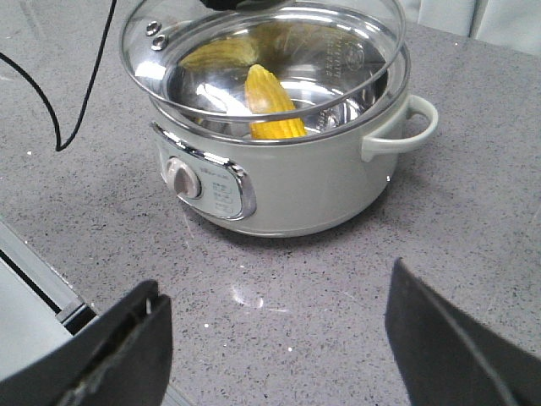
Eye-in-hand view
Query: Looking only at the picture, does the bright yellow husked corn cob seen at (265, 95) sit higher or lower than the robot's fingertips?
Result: higher
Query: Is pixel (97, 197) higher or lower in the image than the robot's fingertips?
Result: higher
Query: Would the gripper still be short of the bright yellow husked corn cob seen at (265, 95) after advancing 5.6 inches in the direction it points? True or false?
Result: true
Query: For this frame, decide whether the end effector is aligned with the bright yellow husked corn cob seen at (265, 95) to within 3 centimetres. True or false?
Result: true
